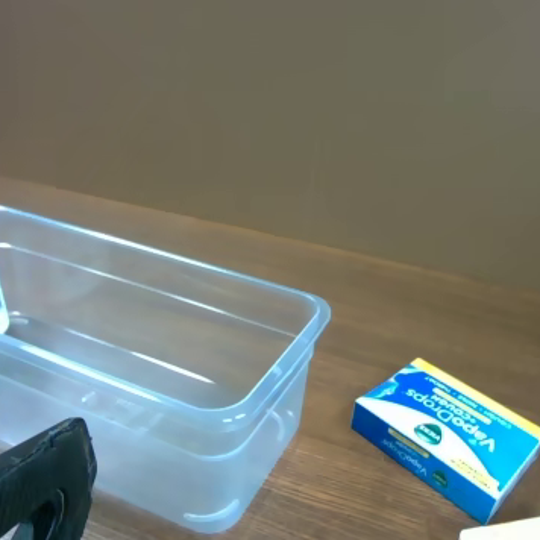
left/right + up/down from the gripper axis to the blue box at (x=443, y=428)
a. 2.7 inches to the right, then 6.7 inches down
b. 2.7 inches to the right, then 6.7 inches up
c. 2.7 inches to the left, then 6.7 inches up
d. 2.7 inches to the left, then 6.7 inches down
a.

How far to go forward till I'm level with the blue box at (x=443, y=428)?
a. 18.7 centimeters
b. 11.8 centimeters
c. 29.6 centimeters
a.

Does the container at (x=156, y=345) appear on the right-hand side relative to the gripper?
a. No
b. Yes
a.

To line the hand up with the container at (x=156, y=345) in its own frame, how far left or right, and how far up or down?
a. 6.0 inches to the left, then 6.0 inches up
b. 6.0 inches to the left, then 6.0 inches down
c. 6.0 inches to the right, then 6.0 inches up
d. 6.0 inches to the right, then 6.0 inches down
b.

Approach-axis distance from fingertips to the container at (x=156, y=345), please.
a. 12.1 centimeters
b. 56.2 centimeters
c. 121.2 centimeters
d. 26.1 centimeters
d.

